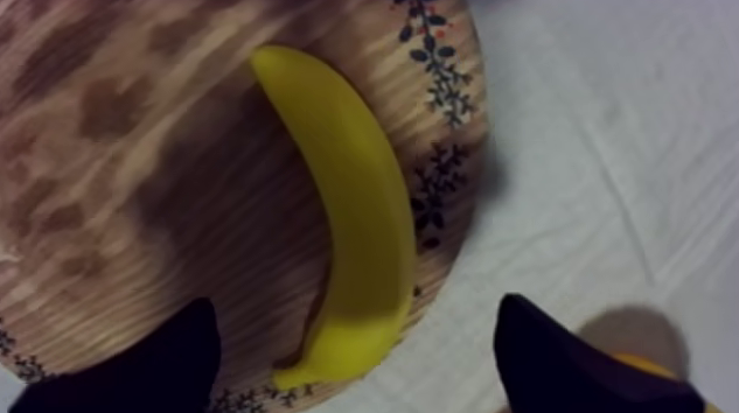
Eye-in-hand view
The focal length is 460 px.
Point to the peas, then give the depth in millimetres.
I can't find the peas in this picture.
